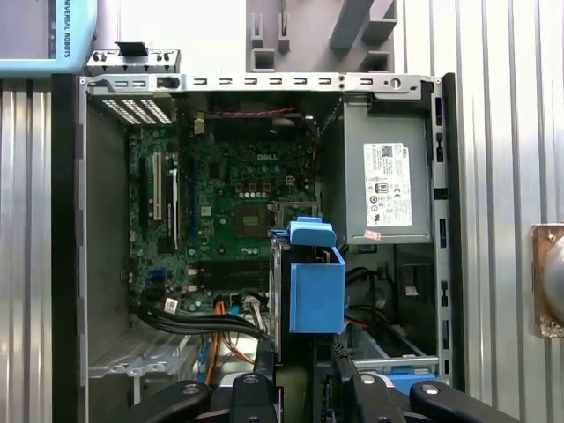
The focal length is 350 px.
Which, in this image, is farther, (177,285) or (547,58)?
(547,58)

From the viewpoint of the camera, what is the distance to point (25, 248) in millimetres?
458

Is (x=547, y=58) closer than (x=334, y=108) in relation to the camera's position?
No

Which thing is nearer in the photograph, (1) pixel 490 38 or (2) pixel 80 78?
(2) pixel 80 78

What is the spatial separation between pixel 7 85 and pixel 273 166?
0.375 m

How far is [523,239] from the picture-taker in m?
0.491

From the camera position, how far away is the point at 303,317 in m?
0.126

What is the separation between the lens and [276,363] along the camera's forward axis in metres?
0.133

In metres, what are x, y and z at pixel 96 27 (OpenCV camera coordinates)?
(-0.257, -0.260, 0.477)

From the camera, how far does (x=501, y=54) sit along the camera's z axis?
49.7 centimetres

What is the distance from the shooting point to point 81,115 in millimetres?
304

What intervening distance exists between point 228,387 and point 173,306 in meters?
0.289

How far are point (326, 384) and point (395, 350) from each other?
25.2 centimetres

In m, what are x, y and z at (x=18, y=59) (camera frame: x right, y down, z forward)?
(-0.332, -0.197, 0.435)

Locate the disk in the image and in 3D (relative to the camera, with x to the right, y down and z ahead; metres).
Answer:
(312, 287), at (0.011, 0.026, 0.126)

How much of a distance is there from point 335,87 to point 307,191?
17.3cm

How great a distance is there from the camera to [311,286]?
0.126 meters

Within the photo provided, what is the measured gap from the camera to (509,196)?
491 mm
